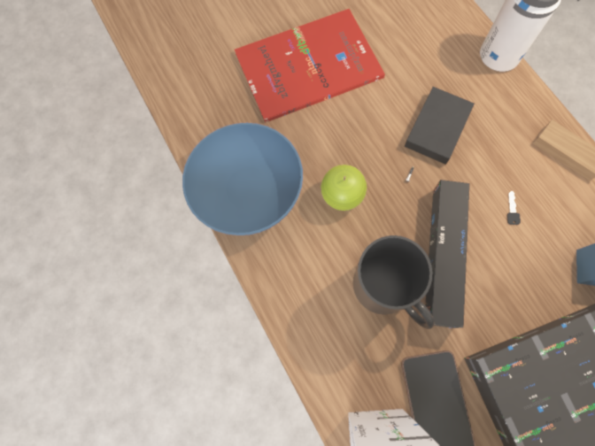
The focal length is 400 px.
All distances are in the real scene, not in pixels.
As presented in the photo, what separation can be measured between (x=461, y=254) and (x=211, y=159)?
0.382m

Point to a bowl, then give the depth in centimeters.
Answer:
(243, 179), 61.0 centimeters

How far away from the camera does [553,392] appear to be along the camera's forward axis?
0.452 metres

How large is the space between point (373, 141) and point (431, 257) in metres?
0.203

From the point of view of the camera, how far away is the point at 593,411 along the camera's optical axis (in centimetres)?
44.3

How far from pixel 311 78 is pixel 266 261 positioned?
303 mm

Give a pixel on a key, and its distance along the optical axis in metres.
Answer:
(513, 211), 0.564 metres

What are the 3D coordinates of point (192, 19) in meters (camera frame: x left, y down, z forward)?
(0.179, -0.351, 0.705)

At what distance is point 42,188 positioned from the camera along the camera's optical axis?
1483 millimetres

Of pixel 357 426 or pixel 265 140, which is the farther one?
pixel 265 140

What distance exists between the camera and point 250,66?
2.158 ft

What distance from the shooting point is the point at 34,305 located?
1.366 meters

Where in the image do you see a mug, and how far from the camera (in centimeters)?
[394,278], 55.1 centimeters

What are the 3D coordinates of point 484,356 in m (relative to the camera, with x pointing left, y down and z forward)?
(-0.229, 0.163, 0.472)

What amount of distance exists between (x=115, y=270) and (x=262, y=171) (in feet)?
3.185

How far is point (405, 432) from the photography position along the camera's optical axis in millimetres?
387

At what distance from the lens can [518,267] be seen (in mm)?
544

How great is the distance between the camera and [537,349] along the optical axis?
0.467m

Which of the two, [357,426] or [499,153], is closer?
[357,426]

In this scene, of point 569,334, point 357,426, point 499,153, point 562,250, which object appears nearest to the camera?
point 357,426
